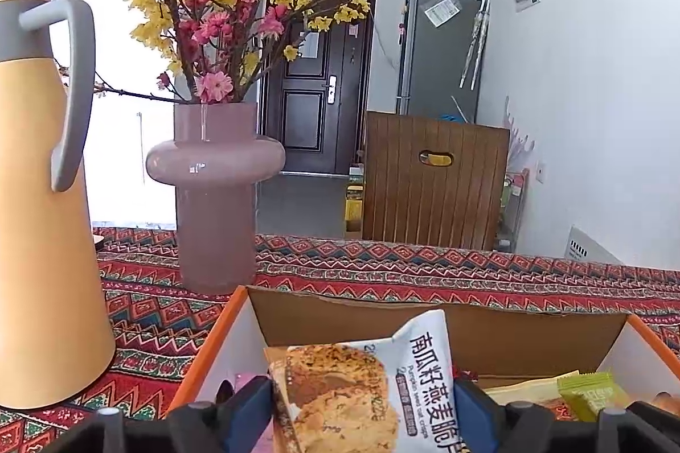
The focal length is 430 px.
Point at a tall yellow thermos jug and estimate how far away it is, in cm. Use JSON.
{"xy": [5, 190], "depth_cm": 19.1}
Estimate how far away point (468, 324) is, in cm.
31.9
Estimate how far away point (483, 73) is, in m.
2.646
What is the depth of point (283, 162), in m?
0.431
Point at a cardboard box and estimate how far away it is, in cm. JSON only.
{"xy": [509, 347], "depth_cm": 32.7}
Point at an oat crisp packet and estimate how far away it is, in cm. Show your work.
Location: (367, 406)
Edge pixels: (275, 417), (452, 391)
Size in the image = √((452 - 275)² + (417 - 391)²) = 179 px
Real size ≈ 5.9 cm
Distance from the camera = focal length × real size / size in the image = 430 × 5.9 / 179 = 14.2 cm
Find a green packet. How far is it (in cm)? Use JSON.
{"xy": [588, 393], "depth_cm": 25.7}
